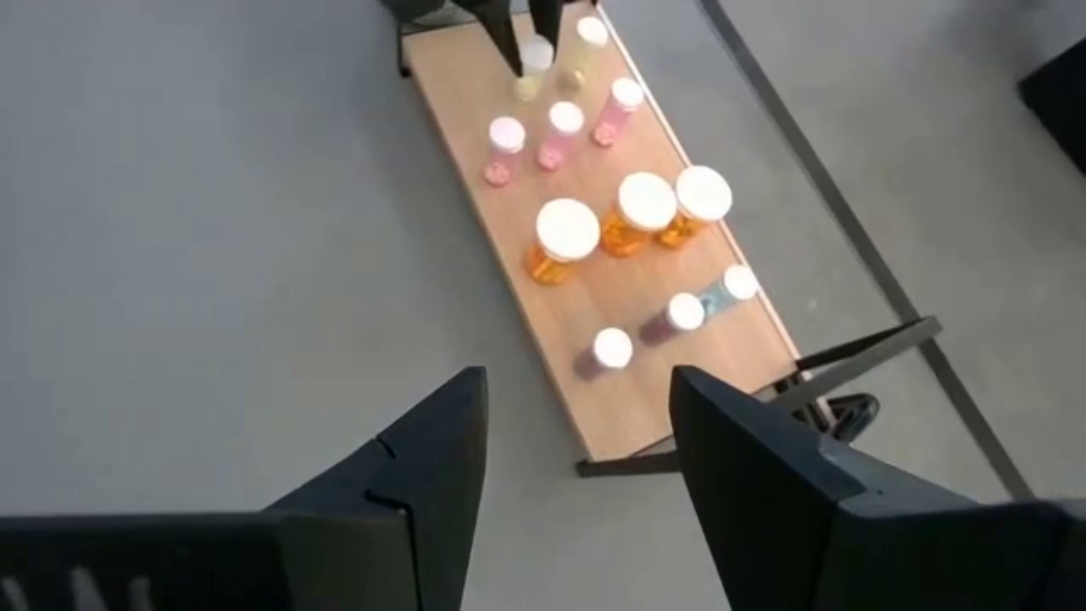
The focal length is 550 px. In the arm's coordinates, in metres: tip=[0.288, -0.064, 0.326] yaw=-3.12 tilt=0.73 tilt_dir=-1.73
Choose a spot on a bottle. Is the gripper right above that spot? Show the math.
Bottle: pixel (628, 94)
Where the gripper would land: (478, 484)
Offset right in the image ≈ 0.098 m
Offset up in the image ≈ 0.286 m
Image right, in the arm's axes = (cos(yaw), sin(yaw)) = (cos(-3.12), sin(-3.12)) = (-1.000, -0.022)
Image up, in the arm's axes = (-sin(yaw), cos(yaw)) = (0.022, -1.000)
Move = offset right * image right + offset up * image up = 0.098 * (-1.000, -0.022) + 0.286 * (0.022, -1.000) = (-0.092, -0.288) m
New position = tip + move = (0.288, -0.064) + (-0.092, -0.288) = (0.196, -0.352) m
Length of the move = sqrt((-0.092)^2 + (-0.288)^2) = 0.302 m
Lined up (within 0.02 m)? 0.302 >= 0.02, so no
